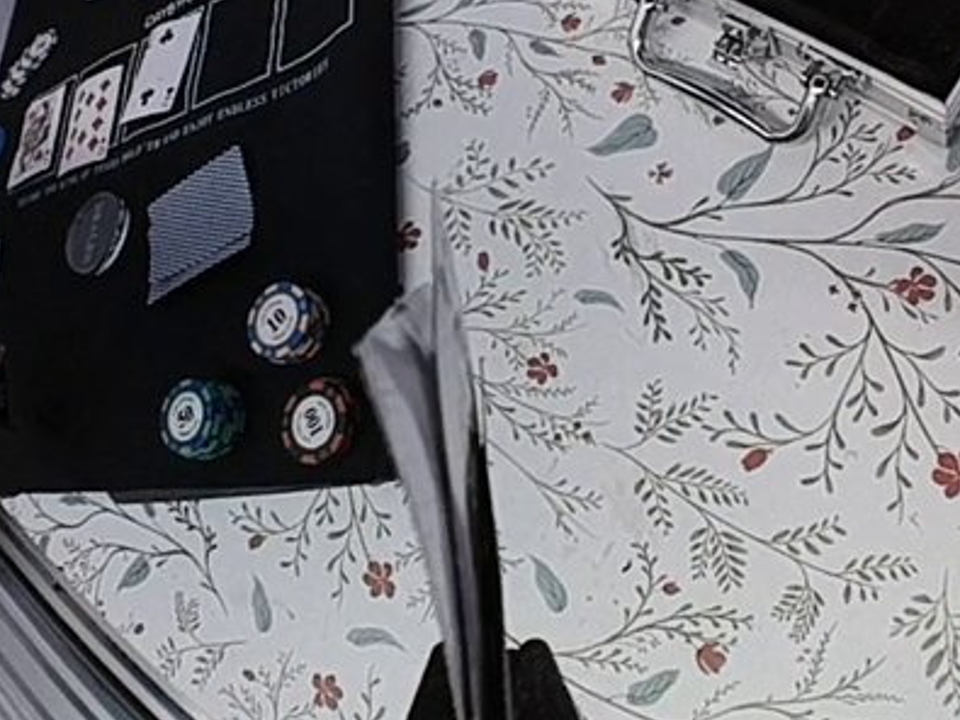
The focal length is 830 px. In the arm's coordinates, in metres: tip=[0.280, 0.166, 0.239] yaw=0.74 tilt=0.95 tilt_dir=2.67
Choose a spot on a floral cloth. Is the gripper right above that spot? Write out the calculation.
Floral cloth: at (783, 436)
Going straight down, the gripper lands at: (760, 608)
Offset right in the picture ≈ 0.015 m
Offset up in the picture ≈ 0.066 m
Picture right, in the arm's axes = (cos(yaw), sin(yaw)) = (cos(0.74), sin(0.74)) = (0.738, 0.674)
Picture up, in the arm's axes = (-sin(yaw), cos(yaw)) = (-0.674, 0.738)
Move = offset right · picture right + offset up · picture up = 0.015 · (0.738, 0.674) + 0.066 · (-0.674, 0.738) = (-0.033, 0.059) m
Target = tip + move = (0.280, 0.166) + (-0.033, 0.059) = (0.247, 0.225) m
Distance to move = √((-0.033)² + 0.059²) = 0.068 m
Lined up (within 0.02 m)? 0.068 ≥ 0.02, so no
